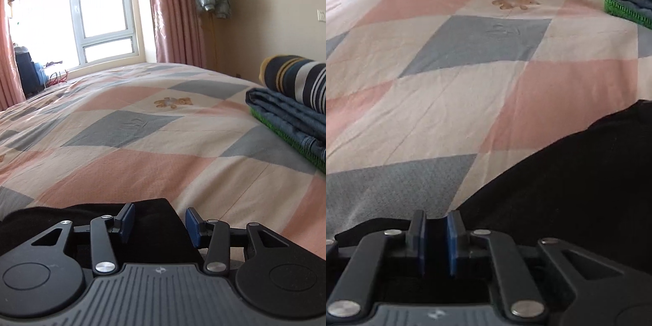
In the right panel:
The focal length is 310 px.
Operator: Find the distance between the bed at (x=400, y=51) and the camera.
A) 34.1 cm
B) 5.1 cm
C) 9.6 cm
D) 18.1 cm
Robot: A) 34.1 cm
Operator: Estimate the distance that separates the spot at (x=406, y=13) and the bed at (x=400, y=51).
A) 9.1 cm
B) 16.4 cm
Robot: A) 9.1 cm
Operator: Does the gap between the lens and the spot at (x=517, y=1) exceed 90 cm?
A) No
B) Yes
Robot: A) No
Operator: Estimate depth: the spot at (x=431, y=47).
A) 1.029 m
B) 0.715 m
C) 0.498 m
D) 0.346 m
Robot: D) 0.346 m
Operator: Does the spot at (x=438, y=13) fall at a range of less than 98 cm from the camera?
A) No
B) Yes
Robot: B) Yes
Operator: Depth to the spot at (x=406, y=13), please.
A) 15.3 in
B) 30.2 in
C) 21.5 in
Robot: A) 15.3 in
